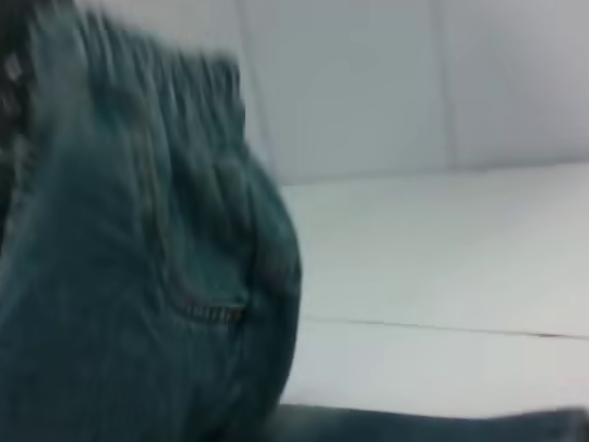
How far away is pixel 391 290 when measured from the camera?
596 millimetres

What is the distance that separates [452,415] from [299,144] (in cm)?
88.7

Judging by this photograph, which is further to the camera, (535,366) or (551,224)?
(551,224)

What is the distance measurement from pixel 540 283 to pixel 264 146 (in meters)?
0.789

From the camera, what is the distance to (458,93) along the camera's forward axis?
1.021 metres

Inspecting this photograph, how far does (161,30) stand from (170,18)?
2.7cm

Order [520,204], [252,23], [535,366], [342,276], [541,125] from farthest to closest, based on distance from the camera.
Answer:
1. [252,23]
2. [541,125]
3. [520,204]
4. [342,276]
5. [535,366]

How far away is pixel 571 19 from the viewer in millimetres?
897

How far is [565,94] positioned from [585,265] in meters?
0.451

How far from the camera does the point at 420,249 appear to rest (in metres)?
0.707

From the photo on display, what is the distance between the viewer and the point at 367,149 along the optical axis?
1.143m

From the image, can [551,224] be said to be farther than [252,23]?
No

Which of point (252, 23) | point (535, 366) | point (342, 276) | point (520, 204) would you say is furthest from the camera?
point (252, 23)

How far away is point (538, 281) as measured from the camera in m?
0.545

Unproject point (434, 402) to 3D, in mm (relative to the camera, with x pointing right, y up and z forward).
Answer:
(82, -107, 387)

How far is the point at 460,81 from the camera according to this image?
101.2 cm

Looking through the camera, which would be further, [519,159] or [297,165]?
[297,165]

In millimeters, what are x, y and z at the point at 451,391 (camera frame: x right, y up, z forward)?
(94, -103, 396)

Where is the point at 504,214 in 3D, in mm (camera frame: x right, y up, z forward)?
(248, 8, 781)

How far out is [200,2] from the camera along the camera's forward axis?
1091 mm

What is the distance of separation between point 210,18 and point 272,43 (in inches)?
4.87

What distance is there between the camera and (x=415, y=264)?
0.659 m

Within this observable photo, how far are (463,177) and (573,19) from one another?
26.9cm
